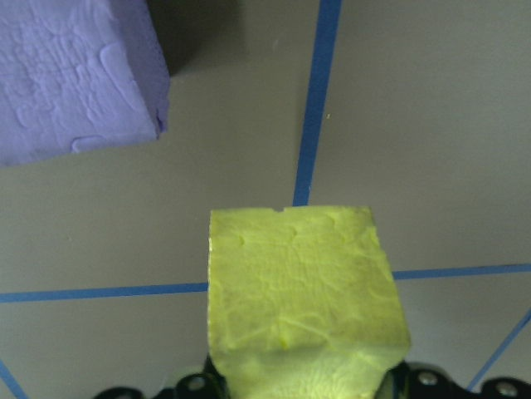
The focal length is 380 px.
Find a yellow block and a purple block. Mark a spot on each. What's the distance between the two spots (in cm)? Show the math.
Yellow block: pixel (304, 292), depth ≈ 11.3 cm
Purple block: pixel (75, 76), depth ≈ 12.2 cm
Gap in the image plane ≈ 9.8 cm
Depth gap = 12.2 - 11.3 = 0.9 cm
Total distance = √(gap in the image plane² + depth gap²) = √(9.8² + 0.9²) = 9.8 cm
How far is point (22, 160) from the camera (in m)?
0.138
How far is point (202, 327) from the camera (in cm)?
31.8
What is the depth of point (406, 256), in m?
0.289
